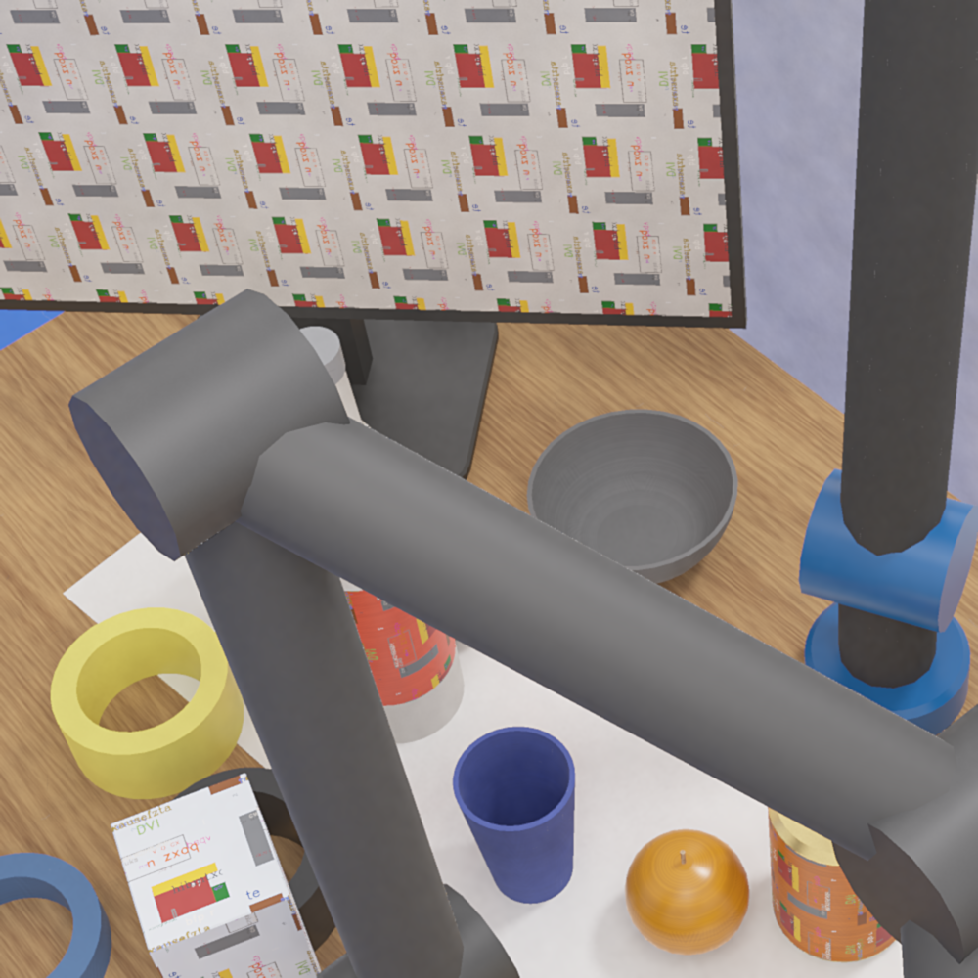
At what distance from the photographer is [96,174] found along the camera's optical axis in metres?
1.346

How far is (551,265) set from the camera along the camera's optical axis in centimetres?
134.5

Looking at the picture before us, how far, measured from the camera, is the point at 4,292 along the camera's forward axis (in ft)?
4.740

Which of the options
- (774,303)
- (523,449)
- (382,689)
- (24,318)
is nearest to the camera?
(382,689)

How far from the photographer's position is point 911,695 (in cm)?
122.9

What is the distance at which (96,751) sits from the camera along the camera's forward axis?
125.8cm

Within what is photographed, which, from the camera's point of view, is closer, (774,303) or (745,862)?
(745,862)

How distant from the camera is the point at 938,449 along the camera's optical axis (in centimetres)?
110.2

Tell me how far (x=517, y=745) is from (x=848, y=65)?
0.755 m

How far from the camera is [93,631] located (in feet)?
4.317

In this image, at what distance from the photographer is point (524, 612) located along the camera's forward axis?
73.3 centimetres

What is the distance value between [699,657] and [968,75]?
0.343 m

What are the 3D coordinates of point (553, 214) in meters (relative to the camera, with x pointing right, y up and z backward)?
(0.039, 0.166, -1.312)

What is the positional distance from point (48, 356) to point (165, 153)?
0.904 feet

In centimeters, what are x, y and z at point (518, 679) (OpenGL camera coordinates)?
(1.8, -11.5, -131.2)

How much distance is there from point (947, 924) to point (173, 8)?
732 mm

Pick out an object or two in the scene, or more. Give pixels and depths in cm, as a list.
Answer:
- monitor [377,175]: 131.0 cm
- cup [520,794]: 121.3 cm

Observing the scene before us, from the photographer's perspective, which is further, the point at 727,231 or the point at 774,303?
the point at 774,303
